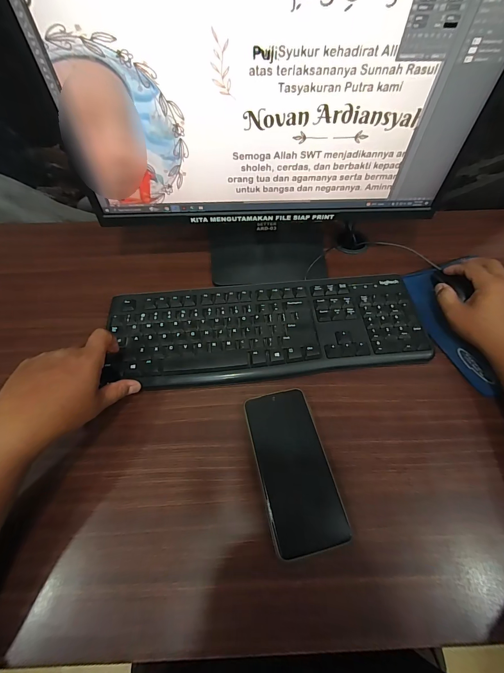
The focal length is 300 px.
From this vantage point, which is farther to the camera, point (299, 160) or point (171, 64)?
point (299, 160)

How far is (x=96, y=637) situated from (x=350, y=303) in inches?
17.79

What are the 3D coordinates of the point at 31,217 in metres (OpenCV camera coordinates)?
(-0.424, -0.228, 0.577)

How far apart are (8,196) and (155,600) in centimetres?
66.2

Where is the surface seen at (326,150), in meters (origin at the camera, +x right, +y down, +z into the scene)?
(0.094, -0.233, 0.377)

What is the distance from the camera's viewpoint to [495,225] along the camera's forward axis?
641 mm

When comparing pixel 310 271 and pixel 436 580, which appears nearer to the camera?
pixel 436 580

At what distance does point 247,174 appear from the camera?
397mm

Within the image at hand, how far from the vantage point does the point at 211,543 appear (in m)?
0.299

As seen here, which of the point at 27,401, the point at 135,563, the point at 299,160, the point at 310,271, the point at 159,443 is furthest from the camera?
the point at 310,271

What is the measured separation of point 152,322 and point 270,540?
0.974 feet

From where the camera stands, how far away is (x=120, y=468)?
1.099ft

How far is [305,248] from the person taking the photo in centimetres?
49.5

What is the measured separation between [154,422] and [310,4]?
0.448 metres

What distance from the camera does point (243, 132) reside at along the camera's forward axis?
0.356 metres

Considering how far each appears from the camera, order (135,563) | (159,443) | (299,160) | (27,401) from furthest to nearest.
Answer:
(299,160), (159,443), (135,563), (27,401)

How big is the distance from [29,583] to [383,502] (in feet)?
1.171

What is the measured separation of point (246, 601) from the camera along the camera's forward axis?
27.5cm

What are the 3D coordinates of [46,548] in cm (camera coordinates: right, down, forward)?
(-20.7, 21.3, 30.1)

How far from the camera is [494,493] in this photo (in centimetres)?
32.5

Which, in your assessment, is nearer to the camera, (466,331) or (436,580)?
(436,580)

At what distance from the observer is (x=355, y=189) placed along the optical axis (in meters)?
0.421

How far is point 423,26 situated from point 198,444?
48.4cm
